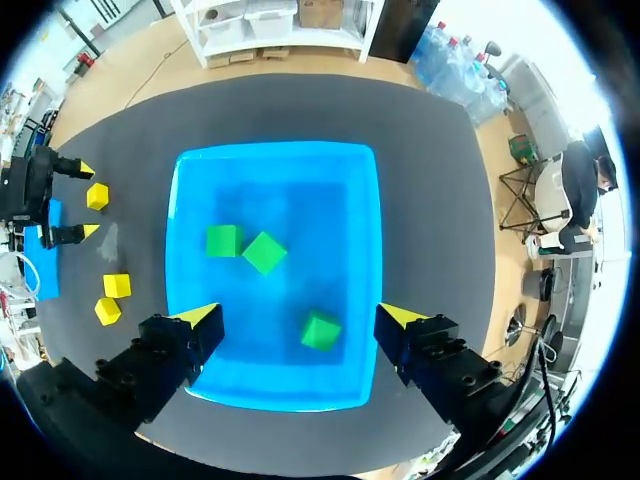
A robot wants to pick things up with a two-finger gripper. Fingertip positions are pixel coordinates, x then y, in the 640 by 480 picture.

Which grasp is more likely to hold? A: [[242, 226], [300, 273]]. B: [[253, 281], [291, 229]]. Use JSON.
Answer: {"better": "B", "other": "blocked"}

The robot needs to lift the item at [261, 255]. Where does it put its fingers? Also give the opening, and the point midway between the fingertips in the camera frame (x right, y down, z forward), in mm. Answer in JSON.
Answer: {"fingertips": [[254, 232], [287, 269]], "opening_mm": 50, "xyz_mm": [-36, 18, 207]}

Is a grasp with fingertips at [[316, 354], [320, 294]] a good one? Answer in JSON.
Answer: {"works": true}

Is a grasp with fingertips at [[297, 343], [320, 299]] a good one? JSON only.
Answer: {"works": true}

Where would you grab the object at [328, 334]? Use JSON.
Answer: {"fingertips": [[313, 349], [326, 300]]}

